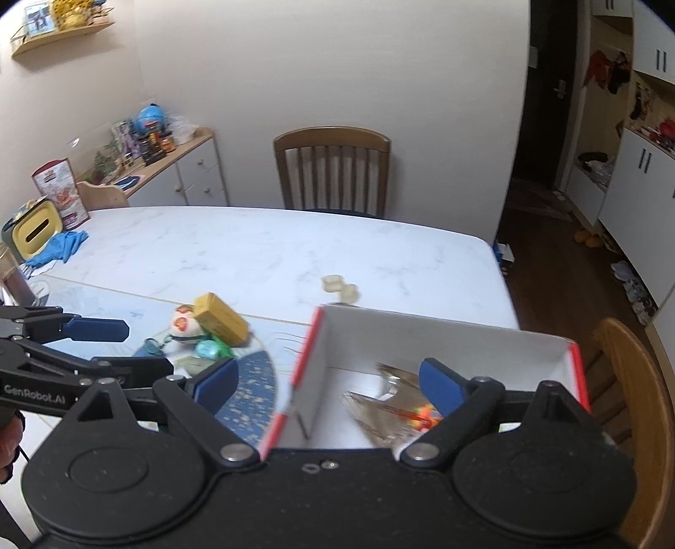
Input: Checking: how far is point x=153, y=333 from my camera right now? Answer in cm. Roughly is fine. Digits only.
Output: 43
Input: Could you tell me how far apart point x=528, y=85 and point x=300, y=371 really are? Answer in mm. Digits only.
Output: 2931
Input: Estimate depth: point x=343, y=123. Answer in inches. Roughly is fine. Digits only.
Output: 44
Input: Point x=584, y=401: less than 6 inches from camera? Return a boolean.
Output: false
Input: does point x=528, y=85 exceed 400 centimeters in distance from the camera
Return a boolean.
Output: false
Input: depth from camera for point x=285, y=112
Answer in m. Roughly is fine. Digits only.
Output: 1.13
